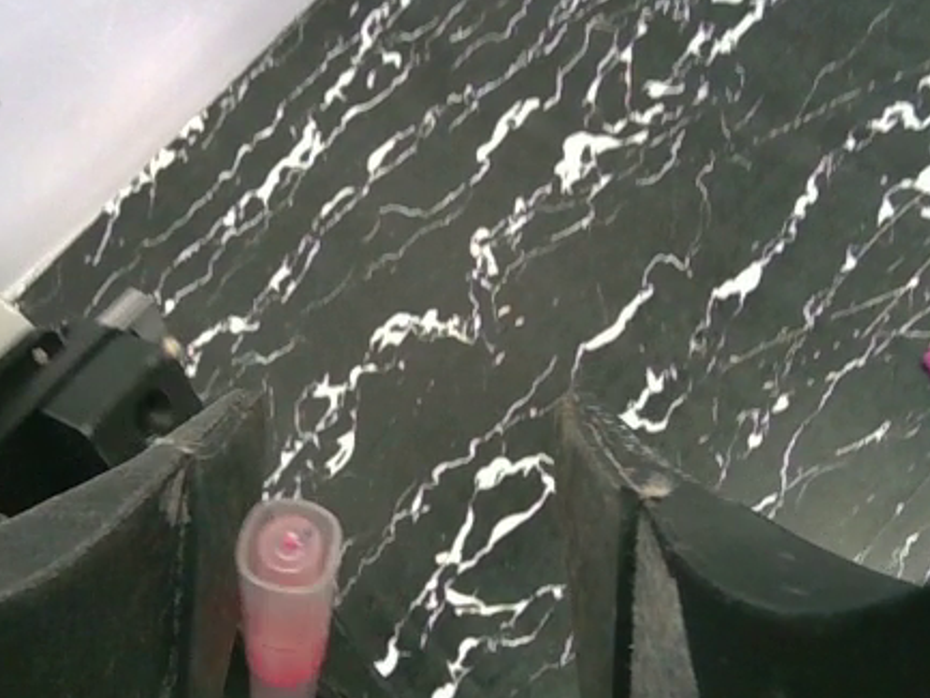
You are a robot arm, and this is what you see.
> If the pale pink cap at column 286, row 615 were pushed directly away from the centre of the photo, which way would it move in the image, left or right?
Left
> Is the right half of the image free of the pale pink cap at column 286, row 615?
Yes
